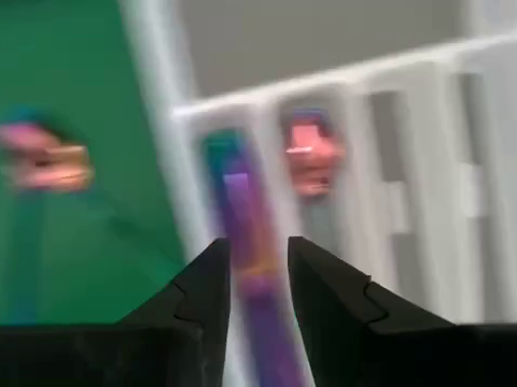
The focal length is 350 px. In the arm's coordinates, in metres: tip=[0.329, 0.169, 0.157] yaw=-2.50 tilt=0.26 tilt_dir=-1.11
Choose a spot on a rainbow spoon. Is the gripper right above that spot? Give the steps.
Rainbow spoon: at (240, 205)
Going straight down, the gripper lands at: (233, 204)
Gap right in the image ~ 0.006 m
Gap up in the image ~ -0.001 m
Image right, in the arm's axes = (cos(yaw), sin(yaw)) = (cos(-2.50), sin(-2.50)) = (-0.801, -0.598)
Image up, in the arm's axes = (-sin(yaw), cos(yaw)) = (0.598, -0.801)
Move = gap right * image right + gap up * image up = 0.006 * (-0.801, -0.598) + (-0.001) * (0.598, -0.801) = (-0.005, -0.003) m
New position = tip + move = (0.329, 0.169) + (-0.005, -0.003) = (0.324, 0.166) m
Length of the move = sqrt((-0.005)**2 + (-0.003)**2) = 0.006 m
Lined up (within 0.02 m)? 0.006 < 0.02, so yes
